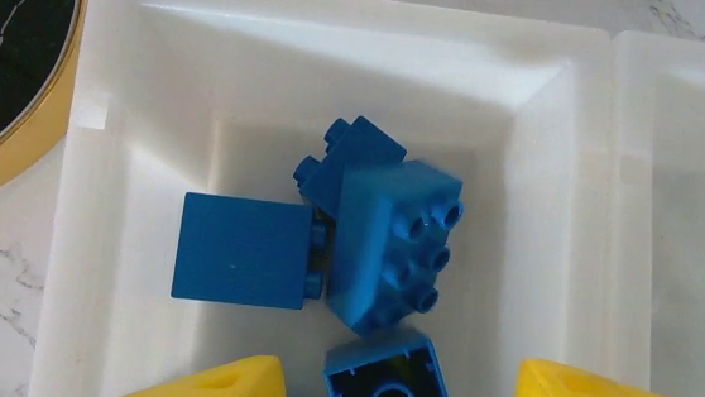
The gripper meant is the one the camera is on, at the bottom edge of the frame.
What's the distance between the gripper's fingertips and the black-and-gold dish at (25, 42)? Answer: The black-and-gold dish at (25, 42) lies roughly 16.3 cm from the fingertips.
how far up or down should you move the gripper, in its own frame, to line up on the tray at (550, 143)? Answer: In the gripper's own frame, the vertical correction needed to align with the tray at (550, 143) is 2.9 cm up.
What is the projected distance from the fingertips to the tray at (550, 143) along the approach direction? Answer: Moving straight along its axis, the tool tip reaches the level of the tray at (550, 143) after 5.4 cm.
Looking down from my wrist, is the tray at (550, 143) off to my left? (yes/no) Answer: no
